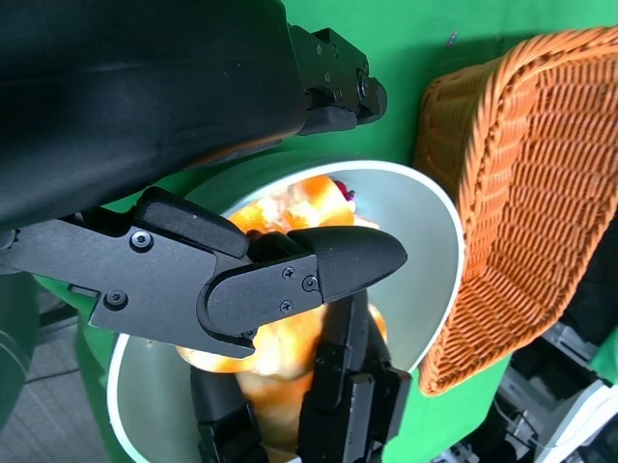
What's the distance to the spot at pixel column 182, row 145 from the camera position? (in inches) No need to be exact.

3 in

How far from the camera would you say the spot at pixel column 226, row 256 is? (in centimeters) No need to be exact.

11 cm

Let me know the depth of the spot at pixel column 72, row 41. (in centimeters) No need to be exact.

6 cm

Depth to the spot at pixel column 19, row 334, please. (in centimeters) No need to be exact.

39 cm

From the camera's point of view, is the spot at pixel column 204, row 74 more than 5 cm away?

Yes

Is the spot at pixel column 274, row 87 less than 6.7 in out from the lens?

Yes

